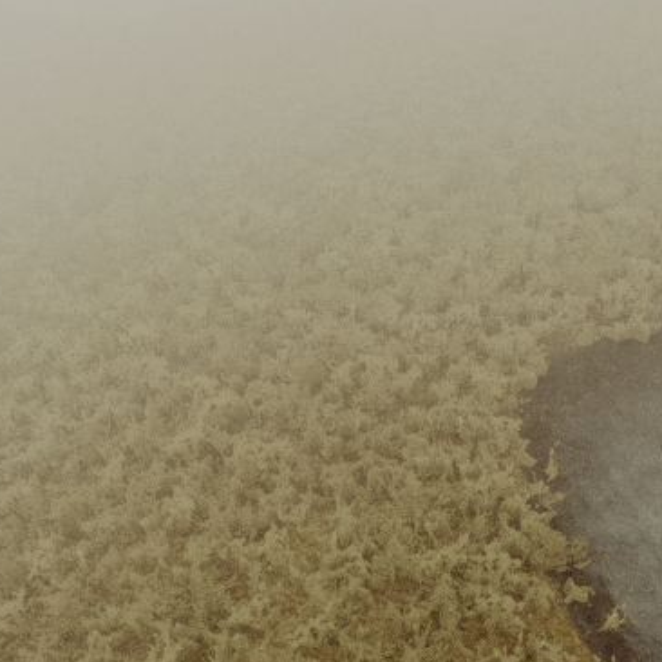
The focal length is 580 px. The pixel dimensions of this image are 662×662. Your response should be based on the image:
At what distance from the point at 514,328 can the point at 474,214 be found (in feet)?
13.9

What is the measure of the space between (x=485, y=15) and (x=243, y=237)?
65.0 ft

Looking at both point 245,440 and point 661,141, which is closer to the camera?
point 245,440

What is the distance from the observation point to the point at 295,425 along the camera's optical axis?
810 centimetres

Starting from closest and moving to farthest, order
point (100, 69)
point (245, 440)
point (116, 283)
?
point (245, 440) < point (116, 283) < point (100, 69)

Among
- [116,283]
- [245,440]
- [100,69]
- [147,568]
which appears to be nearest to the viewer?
[147,568]

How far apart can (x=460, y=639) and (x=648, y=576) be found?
2.26m

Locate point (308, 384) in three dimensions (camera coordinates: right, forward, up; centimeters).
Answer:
(-34, 837, -79)

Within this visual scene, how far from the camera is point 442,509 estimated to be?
7.14 m

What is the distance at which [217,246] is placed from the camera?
12.1 meters

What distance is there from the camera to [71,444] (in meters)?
8.48

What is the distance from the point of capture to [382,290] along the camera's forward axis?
36.1 ft

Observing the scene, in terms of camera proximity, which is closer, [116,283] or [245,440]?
[245,440]

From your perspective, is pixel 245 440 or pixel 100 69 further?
pixel 100 69

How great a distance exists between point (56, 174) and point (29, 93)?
10432mm

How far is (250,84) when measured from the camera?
842 inches

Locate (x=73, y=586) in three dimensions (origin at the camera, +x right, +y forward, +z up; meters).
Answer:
(-2.96, 6.45, -2.95)

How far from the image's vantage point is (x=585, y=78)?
702 inches

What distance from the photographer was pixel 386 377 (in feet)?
28.1

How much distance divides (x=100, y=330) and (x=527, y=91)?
13877 millimetres

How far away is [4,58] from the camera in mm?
29858

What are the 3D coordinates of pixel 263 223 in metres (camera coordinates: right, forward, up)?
(-1.46, 12.47, 2.27)

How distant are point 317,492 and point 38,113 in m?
20.0
